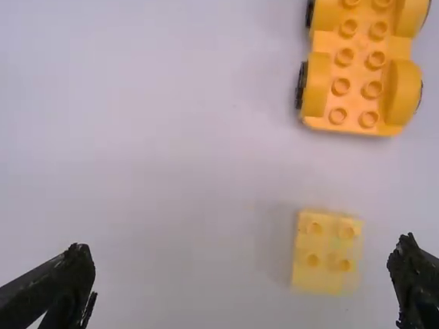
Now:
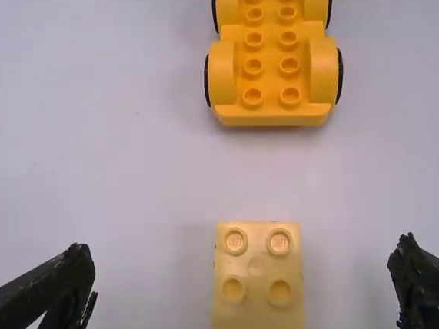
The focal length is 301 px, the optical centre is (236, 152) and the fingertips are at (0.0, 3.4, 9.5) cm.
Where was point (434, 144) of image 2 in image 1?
out of view
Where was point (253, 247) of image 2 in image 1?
[327, 235]
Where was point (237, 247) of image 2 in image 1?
[316, 235]
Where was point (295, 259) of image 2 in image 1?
[357, 247]
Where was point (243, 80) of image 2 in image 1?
[331, 96]
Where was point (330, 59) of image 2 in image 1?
[413, 91]
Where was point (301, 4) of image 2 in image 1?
[395, 18]
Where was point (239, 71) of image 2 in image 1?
[329, 88]
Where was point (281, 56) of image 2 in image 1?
[368, 77]
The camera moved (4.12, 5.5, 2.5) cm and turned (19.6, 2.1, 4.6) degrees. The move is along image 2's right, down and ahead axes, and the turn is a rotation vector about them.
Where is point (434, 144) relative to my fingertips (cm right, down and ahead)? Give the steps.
Match in image 1: out of view, so can't triangulate
Depth by eye ≈ 13.8 cm
Right of the camera = (x − centre x) × depth / focal length = (434 − 236) × 13.8 / 301 = 9.1 cm
Down from the camera = (y − centre y) × depth / focal length = (144 − 152) × 13.8 / 301 = -0.4 cm
Offset = (right, down, depth) − fingertips = (9.1, -0.4, 13.8) − (0.0, 3.4, 9.5) = (9.1, -3.8, 4.3) cm
Between the fingers? no
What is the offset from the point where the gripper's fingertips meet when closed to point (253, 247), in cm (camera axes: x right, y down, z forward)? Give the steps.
Match in image 1: (327, 235)
Lens distortion: small
Without the rotation = (327, 235) rotated by (-19.6, -2.1, -4.6) degrees = (341, 352)
Parallax in y = 352 − 247 = 105 px
Pixels from centre = 352 − 152 = 200 px
Depth = (focal length × move down − pixels from centre × move ahead) / parallax = (301 × 5.5 − 200 × 2.5) / 105 = (1655.5 − 500) / 105 = 1155.5 / 105 = 11.0 cm
Right of the camera = (x − centre x) × depth / focal length = (253 − 236) × 11.0 / 301 = 0.6 cm
Down from the camera = (y − centre y) × depth / focal length = (247 − 152) × 11.0 / 301 = 3.5 cm
Offset = (right, down, depth) − fingertips = (0.6, 3.5, 11.0) − (0.0, 3.4, 9.5) = (0.6, 0.1, 1.5) cm
Between the fingers? maybe
